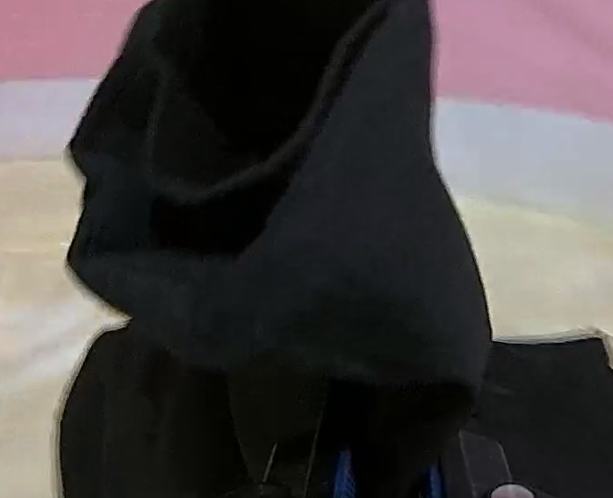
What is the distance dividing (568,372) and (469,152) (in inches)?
12.20

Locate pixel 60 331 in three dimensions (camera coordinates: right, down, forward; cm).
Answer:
(-22.2, 7.3, 46.1)

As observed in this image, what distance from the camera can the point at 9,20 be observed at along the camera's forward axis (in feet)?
1.972

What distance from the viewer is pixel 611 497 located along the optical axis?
32.4 cm

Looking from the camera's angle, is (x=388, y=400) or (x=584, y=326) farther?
(x=584, y=326)

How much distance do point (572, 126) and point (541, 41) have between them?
117mm

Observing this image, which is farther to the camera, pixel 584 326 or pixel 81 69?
pixel 81 69

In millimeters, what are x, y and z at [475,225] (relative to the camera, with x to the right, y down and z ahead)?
(197, -27, 629)

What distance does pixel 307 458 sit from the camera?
0.091m

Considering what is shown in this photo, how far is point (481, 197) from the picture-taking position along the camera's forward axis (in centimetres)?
67.2

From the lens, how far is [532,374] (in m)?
0.437

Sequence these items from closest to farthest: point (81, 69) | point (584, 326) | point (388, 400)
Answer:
point (388, 400)
point (584, 326)
point (81, 69)

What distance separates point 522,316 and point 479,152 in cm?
21.9

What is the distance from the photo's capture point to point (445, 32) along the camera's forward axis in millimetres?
575

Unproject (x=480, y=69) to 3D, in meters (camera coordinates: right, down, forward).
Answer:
(0.196, -0.208, 0.593)

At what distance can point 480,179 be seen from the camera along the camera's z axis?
663 mm

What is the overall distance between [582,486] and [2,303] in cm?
52.4

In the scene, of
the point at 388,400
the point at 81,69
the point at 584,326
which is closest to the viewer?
the point at 388,400

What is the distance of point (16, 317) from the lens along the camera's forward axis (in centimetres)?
46.9

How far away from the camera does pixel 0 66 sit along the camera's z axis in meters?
0.633

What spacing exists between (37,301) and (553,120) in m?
0.605

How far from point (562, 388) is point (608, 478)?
3.84 inches
